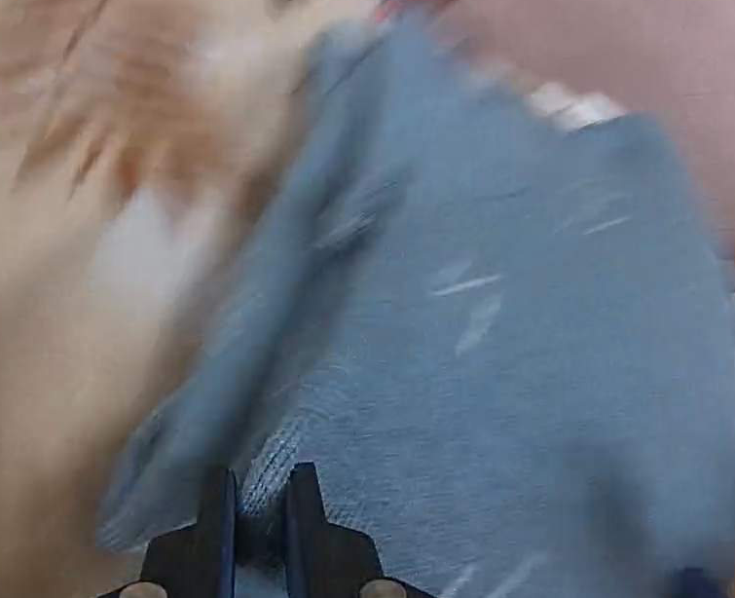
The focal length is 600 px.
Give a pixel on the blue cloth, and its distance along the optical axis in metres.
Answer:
(496, 321), 0.194 metres

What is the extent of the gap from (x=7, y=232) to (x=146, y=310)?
49mm

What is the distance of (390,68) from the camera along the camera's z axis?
0.264 meters

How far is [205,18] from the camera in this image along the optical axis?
0.261 meters

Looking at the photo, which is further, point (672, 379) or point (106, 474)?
point (672, 379)

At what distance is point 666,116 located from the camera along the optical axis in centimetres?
45.5

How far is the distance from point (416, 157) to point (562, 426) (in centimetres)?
11.4

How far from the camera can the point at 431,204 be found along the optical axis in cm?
21.7

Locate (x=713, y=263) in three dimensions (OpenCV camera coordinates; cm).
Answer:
(19.2, -2.1, 29.0)

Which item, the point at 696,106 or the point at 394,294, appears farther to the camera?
the point at 696,106

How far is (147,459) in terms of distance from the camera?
0.452ft

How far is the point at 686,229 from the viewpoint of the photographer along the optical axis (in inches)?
11.61

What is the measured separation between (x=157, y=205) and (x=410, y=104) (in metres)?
0.121

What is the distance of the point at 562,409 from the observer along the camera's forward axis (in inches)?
7.45

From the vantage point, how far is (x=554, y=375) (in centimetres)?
19.4

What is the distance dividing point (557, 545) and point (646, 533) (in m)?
0.048

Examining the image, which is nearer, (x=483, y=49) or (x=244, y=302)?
(x=244, y=302)

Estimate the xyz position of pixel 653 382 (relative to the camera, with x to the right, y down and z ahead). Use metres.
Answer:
(0.115, 0.031, 0.218)
